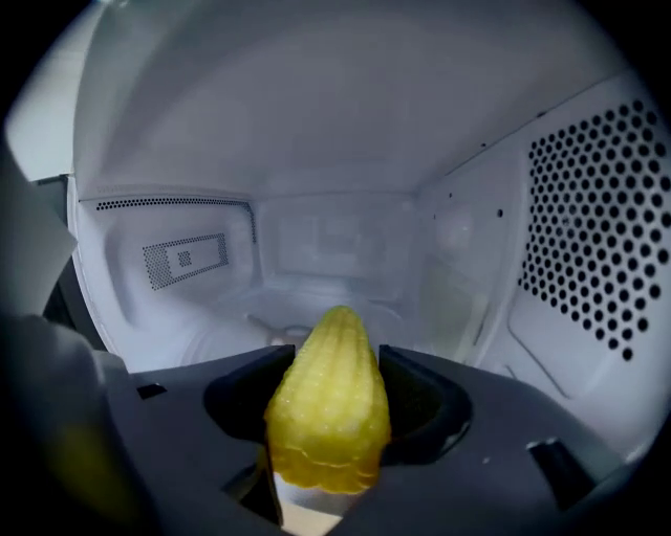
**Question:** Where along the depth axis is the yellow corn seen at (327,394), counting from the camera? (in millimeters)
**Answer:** 63 mm

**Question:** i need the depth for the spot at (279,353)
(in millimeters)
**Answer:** 80 mm

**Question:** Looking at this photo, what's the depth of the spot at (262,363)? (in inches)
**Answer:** 2.6 in

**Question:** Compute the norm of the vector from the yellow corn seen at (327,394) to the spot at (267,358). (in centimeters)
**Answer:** 3.5 cm

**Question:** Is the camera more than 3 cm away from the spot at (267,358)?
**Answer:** Yep

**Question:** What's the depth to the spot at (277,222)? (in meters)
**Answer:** 0.268 m

